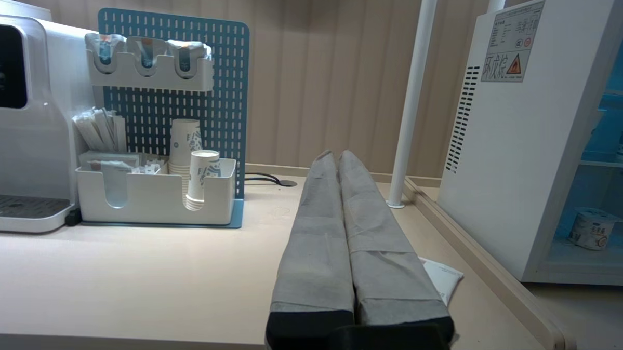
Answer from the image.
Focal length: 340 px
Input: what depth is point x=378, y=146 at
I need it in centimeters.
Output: 105.8 cm
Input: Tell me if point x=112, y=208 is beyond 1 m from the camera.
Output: no
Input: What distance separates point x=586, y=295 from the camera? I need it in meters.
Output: 0.562 m
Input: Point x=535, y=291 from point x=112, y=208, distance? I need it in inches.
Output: 29.8 in
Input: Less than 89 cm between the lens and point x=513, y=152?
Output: yes
